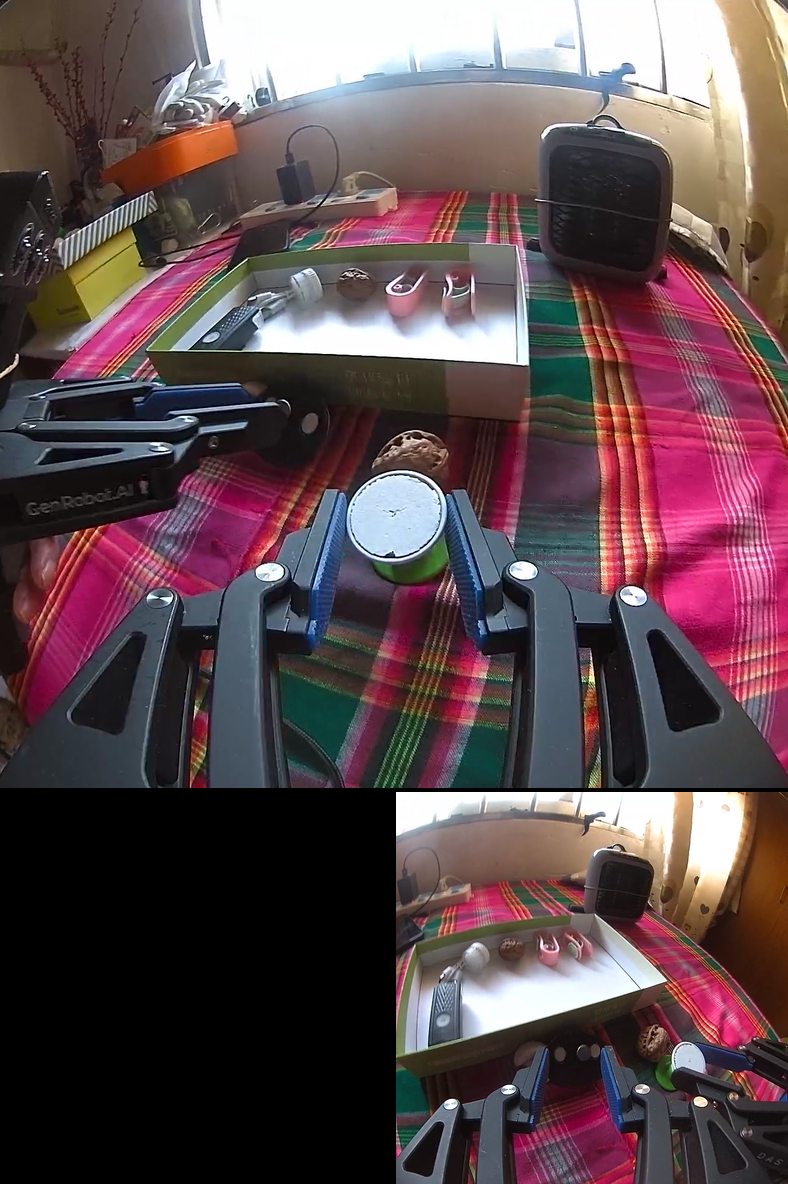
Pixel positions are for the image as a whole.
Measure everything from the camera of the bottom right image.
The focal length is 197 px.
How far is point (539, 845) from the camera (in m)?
0.424
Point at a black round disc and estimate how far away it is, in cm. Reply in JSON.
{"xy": [574, 1065], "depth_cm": 13.1}
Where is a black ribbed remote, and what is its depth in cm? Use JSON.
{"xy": [445, 1013], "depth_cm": 12.8}
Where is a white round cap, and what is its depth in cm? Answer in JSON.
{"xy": [476, 956], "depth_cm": 18.1}
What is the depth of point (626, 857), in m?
0.243
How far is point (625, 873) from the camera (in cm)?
26.0
